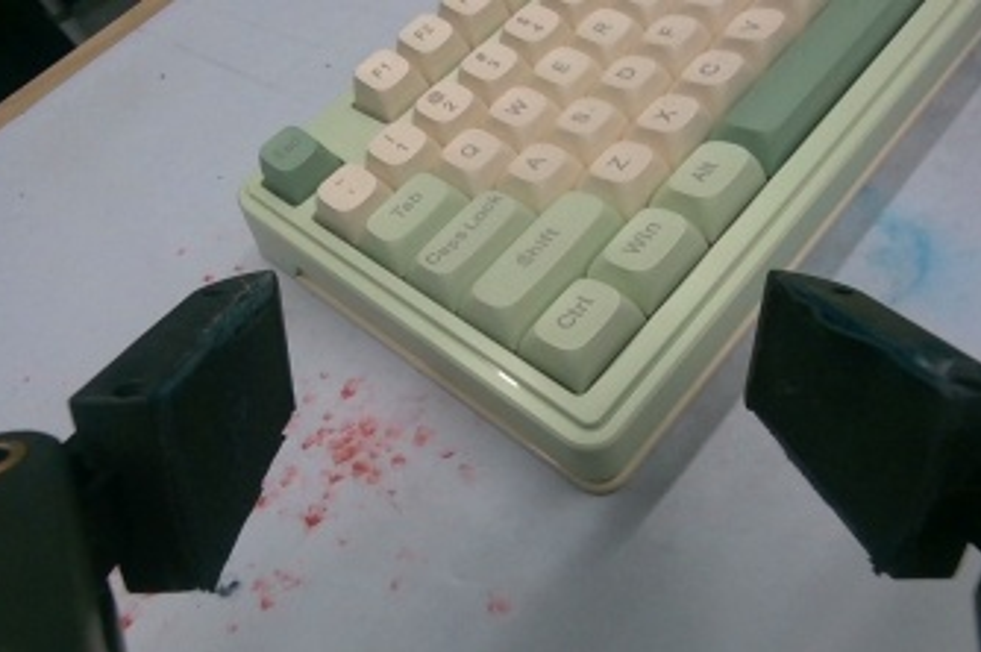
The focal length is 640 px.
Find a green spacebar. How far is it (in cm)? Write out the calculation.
Pixel: (791, 95)
Edge pixels: (792, 47), (840, 90)
Apparent size = sqrt((840 - 792)^2 + (90 - 47)^2) = 64 px
Actual size: about 1.6 cm
Distance = focal length * actual size / apparent size = 640 * 1.6 / 64 = 16.0 cm
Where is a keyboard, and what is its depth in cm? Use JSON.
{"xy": [580, 157], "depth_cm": 16.1}
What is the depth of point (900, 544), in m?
0.076
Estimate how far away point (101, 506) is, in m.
0.070
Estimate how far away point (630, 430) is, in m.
0.129
